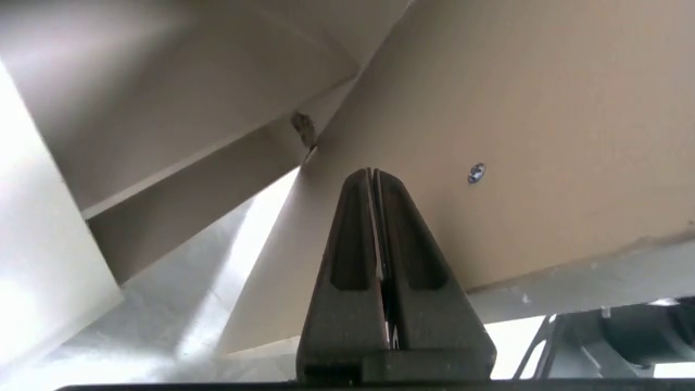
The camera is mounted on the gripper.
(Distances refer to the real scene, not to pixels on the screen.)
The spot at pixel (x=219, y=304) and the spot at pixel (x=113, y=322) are 17.3cm apart.
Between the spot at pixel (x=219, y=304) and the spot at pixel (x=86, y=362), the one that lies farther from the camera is the spot at pixel (x=219, y=304).
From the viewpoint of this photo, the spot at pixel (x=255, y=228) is 75.5cm away.
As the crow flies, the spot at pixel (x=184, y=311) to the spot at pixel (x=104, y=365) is 13.8cm.
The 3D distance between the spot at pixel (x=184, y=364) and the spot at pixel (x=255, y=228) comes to 28.4cm.
